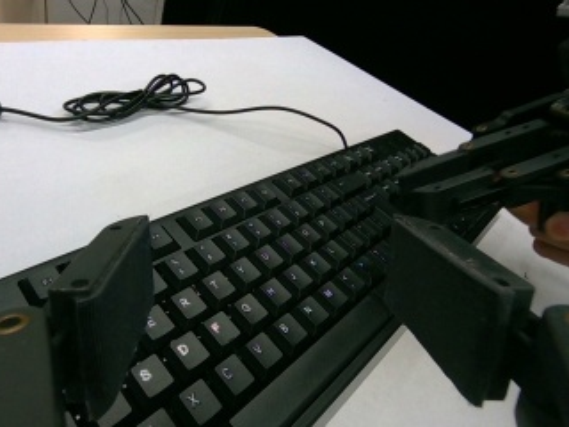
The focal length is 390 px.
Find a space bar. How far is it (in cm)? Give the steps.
Position in the image: (285, 397)
Edges: (300, 358), (325, 385)
Size in the image = √((325 - 300)² + (385 - 358)²) = 37 px
True size ≈ 1.6 cm
Depth = focal length × true size / size in the image = 390 × 1.6 / 37 = 16.9 cm
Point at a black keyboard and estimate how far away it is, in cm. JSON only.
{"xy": [272, 322], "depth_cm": 19.2}
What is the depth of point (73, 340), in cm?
6.8
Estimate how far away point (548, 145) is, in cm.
21.3
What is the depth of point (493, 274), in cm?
7.0
